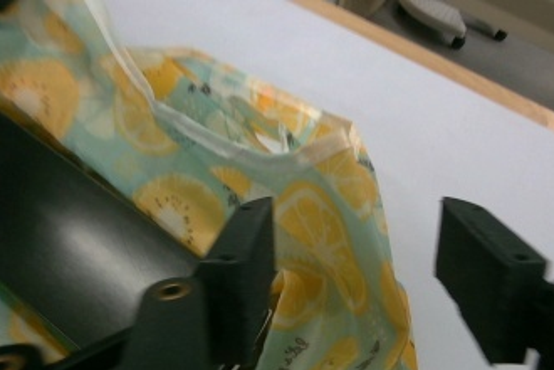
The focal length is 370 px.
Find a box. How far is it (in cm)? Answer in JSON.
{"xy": [47, 227], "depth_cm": 13.8}
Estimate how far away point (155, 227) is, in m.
0.147
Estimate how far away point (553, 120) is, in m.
0.399
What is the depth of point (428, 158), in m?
0.289
